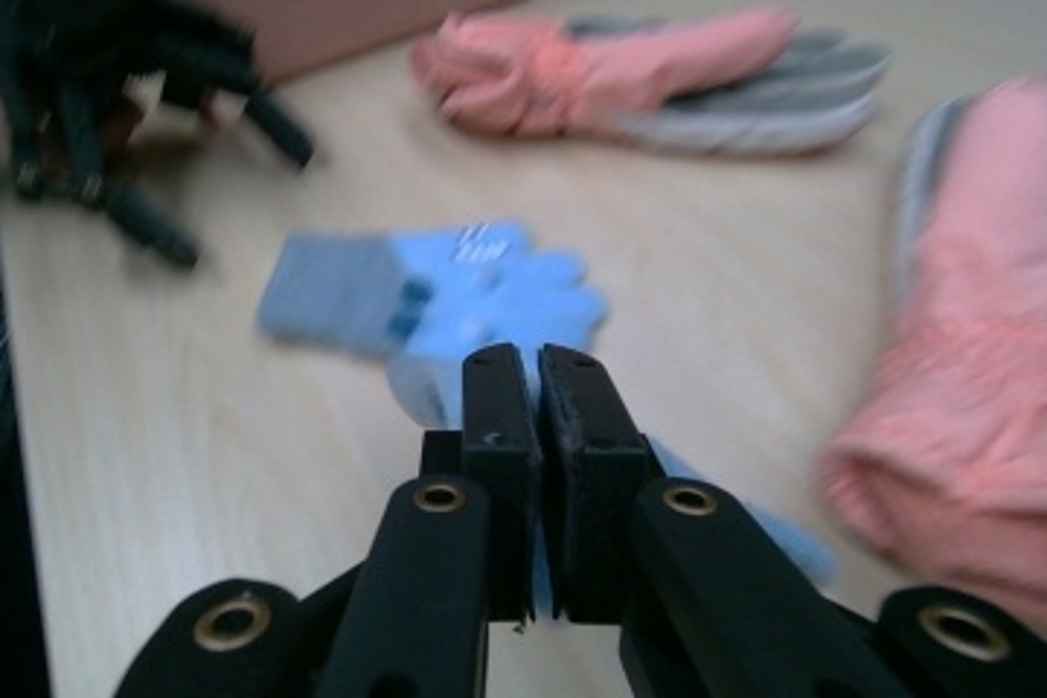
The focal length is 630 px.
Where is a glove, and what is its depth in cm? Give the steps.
Position in the image: (737, 85)
Edge pixels: (420, 81), (873, 81)
Apparent span = 873 - 420 = 453 px
Actual span: about 21.3 cm
Distance = focal length * actual span / apparent span = 630 * 21.3 / 453 = 29.6 cm
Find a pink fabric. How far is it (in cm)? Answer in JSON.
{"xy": [952, 472], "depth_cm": 15.8}
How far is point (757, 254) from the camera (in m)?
0.27
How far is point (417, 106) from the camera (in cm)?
36.3
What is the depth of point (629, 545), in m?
0.07
